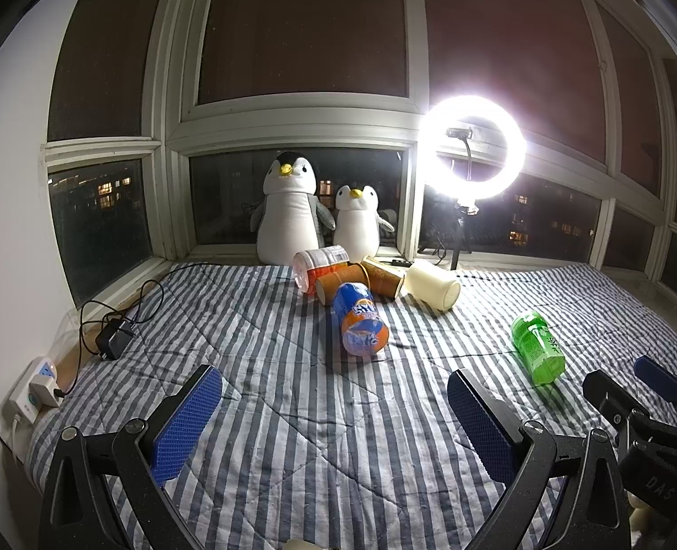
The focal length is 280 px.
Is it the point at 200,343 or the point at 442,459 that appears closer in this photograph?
the point at 442,459

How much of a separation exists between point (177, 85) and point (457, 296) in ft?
3.00

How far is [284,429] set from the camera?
26.1 cm

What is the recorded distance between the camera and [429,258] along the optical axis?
77.1 centimetres

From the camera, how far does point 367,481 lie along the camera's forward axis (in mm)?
204

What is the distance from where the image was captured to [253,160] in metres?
0.72

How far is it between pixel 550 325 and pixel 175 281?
849 millimetres

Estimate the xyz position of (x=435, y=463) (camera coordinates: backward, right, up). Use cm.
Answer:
(-21.8, 10.0, -18.9)

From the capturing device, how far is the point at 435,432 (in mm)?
255

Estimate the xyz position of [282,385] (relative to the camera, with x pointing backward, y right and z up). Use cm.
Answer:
(-32.4, -7.1, -13.9)

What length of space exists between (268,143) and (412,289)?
1.713 feet

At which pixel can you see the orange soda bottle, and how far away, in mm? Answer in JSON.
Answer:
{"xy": [359, 325], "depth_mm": 364}

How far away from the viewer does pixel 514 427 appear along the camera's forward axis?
6.4cm

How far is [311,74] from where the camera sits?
1.932ft

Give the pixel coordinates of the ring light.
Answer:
[473,148]

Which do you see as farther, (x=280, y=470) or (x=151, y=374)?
(x=151, y=374)

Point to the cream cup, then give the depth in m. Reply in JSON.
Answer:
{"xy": [432, 283], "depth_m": 0.494}

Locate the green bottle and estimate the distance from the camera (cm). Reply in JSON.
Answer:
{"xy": [537, 347], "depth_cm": 31.4}

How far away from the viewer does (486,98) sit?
1.975 ft

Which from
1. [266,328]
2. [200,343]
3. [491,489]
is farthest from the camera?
[266,328]

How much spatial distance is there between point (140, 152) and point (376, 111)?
63.7cm

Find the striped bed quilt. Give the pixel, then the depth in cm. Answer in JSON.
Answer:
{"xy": [316, 429], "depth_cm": 26.4}
